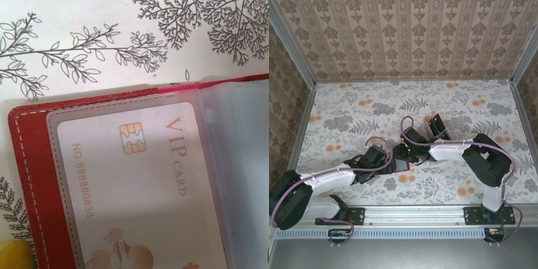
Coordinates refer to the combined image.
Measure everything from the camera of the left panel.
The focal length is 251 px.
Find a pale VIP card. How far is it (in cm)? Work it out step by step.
Location: (141, 212)
Endpoints: (67, 223), (213, 195)
Size in pixels = sqrt((213 - 67)**2 + (223 - 195)**2) = 149 px
Real size ~ 5.8 cm
Distance from the camera = focal length * real size / size in pixels = 251 * 5.8 / 149 = 9.8 cm
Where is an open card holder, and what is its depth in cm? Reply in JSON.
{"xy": [32, 192], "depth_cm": 8.8}
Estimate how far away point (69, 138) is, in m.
0.092
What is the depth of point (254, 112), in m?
0.107
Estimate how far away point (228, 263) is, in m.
0.102
